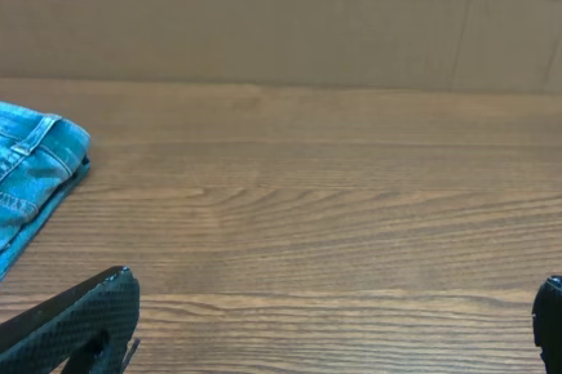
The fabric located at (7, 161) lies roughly 33.4 cm from the fingertips.
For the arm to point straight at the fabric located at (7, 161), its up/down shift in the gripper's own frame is 7.9 cm down.
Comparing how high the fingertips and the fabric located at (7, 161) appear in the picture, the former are lower.
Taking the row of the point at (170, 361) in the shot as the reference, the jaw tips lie above it.
